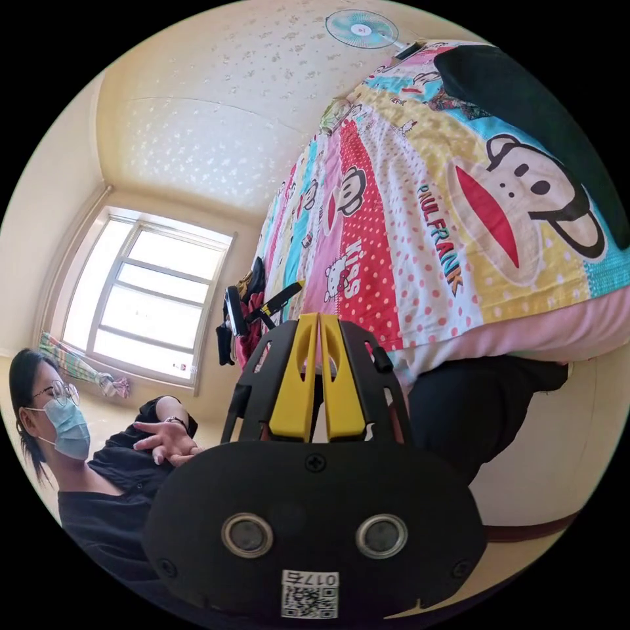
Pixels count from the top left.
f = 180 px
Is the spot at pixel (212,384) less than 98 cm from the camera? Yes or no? No.
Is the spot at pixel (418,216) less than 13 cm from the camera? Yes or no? No.
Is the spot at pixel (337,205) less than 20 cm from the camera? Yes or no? No.
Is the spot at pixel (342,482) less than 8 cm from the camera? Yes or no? Yes.
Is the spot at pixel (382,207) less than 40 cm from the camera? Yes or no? Yes.
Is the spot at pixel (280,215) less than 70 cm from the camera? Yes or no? No.
